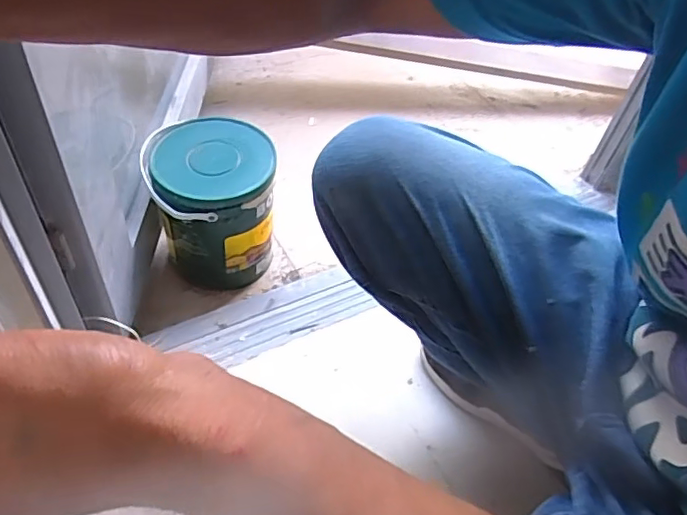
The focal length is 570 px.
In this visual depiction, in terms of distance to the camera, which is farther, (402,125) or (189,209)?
(189,209)

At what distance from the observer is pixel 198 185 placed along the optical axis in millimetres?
738

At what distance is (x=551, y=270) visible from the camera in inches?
18.02

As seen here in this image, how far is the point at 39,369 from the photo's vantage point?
179 millimetres

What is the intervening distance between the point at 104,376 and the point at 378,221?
1.037 feet

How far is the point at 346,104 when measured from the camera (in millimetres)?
1178

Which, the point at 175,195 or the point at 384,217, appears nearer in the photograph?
the point at 384,217

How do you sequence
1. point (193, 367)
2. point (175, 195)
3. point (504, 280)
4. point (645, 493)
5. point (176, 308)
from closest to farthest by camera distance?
point (193, 367) → point (645, 493) → point (504, 280) → point (175, 195) → point (176, 308)

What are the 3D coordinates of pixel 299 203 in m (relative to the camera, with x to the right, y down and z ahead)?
(-0.079, -0.097, 1.013)

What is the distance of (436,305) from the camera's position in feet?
1.599

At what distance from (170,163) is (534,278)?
50.1 centimetres

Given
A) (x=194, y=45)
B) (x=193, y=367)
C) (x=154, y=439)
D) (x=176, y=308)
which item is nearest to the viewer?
(x=154, y=439)

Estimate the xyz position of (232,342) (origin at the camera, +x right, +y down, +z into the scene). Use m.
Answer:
(-0.147, 0.112, 0.755)

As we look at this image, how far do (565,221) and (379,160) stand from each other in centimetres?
16.0

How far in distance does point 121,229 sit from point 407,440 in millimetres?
439

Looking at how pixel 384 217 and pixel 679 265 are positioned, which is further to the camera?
pixel 384 217

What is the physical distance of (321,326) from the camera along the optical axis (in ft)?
2.544

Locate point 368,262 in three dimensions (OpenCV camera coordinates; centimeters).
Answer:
(2.1, 0.4, 49.5)

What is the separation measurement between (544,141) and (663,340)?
83.1 centimetres

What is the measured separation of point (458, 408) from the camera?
715mm

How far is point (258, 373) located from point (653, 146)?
55.6 centimetres

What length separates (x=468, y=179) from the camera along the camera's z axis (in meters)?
0.469

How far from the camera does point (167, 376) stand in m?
0.199
